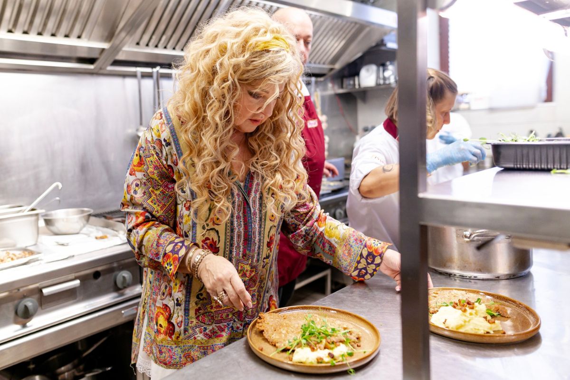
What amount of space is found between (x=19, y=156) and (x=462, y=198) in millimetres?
2401

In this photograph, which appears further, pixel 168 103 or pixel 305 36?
pixel 305 36

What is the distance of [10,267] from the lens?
1787mm

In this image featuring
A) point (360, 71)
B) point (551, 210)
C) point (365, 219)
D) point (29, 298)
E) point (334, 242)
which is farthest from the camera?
point (360, 71)

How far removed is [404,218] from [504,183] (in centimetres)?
26

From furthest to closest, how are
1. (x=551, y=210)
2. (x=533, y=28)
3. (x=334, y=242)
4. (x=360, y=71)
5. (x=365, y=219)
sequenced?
(x=360, y=71) > (x=365, y=219) > (x=334, y=242) > (x=533, y=28) > (x=551, y=210)

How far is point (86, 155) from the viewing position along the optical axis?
8.81 ft

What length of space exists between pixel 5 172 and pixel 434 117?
209 centimetres

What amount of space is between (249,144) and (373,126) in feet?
11.2

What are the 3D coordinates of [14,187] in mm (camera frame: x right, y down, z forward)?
(-1399, -12, 2400)

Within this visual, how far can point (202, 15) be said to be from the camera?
2764mm

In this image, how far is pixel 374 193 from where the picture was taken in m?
1.91

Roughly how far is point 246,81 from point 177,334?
0.77 metres

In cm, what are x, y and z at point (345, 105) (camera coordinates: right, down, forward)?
(60, -84, 462)

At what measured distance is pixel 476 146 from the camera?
1.81 meters

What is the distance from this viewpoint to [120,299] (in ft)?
6.91

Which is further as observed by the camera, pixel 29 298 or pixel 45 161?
pixel 45 161

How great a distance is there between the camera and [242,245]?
1.44 meters

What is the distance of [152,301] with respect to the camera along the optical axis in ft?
4.83

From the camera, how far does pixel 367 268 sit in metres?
1.45

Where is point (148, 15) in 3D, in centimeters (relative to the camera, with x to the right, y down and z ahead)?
(-70, -90, 239)

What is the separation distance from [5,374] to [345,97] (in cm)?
361

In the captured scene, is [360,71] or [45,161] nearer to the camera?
[45,161]
